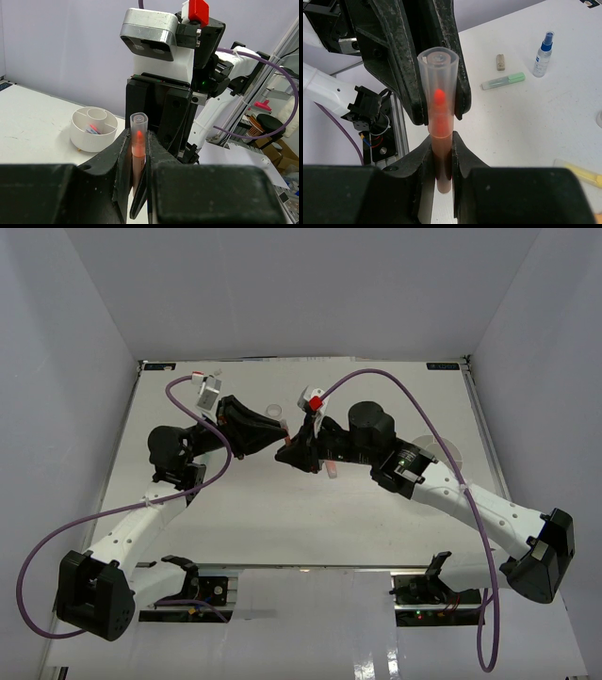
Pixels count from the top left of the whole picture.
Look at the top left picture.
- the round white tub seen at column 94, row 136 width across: 14cm
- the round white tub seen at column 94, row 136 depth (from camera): 54cm
